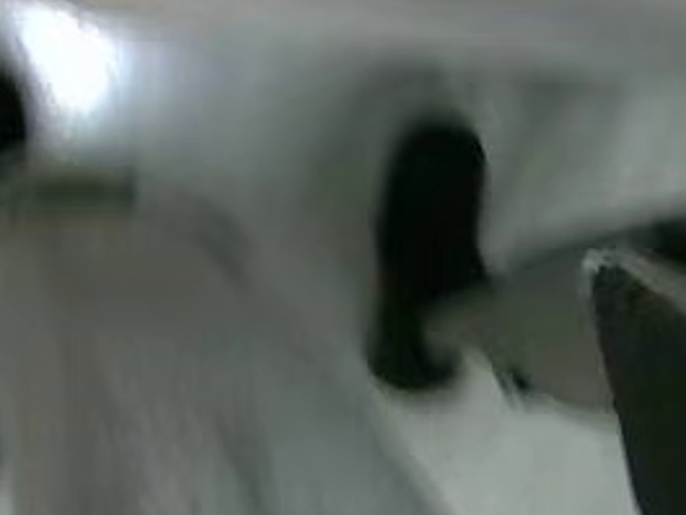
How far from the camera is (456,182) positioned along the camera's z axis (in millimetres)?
656

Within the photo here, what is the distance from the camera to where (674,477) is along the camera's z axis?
10.3cm

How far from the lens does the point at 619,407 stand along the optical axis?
115 millimetres

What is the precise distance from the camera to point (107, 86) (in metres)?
0.578

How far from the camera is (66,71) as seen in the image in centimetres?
56.5

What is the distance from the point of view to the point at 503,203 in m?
0.682

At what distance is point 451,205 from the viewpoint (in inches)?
25.81

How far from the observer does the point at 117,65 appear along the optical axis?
576 millimetres
